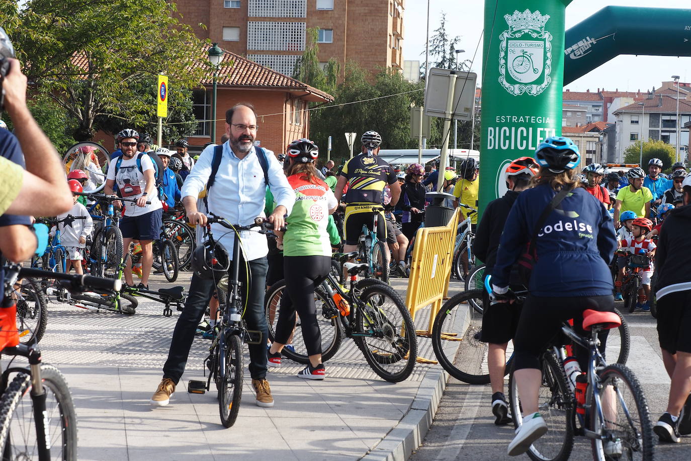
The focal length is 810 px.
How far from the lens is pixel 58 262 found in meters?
10.4

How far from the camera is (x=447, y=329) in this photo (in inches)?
291

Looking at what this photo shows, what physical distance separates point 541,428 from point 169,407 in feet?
8.32

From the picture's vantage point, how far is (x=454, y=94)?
1138 cm

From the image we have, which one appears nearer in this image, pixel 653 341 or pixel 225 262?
pixel 225 262

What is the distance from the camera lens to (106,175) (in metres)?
10.7

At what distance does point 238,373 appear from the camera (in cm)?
504

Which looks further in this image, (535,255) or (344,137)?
(344,137)

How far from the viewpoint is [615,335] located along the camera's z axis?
7262 millimetres

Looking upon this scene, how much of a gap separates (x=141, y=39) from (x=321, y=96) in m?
27.2

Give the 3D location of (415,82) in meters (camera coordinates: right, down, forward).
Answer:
(5.87, -12.43, 68.31)

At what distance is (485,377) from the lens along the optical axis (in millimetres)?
6914

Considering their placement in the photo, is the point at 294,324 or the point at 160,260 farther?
the point at 160,260

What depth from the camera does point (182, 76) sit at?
93.6 feet

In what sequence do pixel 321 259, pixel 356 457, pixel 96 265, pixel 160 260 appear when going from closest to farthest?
pixel 356 457, pixel 321 259, pixel 96 265, pixel 160 260

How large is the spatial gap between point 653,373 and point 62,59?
758 inches

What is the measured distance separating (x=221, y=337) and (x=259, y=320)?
0.46 meters

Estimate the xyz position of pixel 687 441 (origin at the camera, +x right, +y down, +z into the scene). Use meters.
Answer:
(2.26, 1.39, 5.36)

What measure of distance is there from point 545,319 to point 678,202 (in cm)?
837

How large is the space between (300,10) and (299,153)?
67974 mm

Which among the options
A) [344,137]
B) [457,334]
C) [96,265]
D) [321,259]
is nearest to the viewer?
[321,259]

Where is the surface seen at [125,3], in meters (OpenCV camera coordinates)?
(-6.17, -6.37, 22.73)

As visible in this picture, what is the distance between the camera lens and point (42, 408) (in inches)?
112
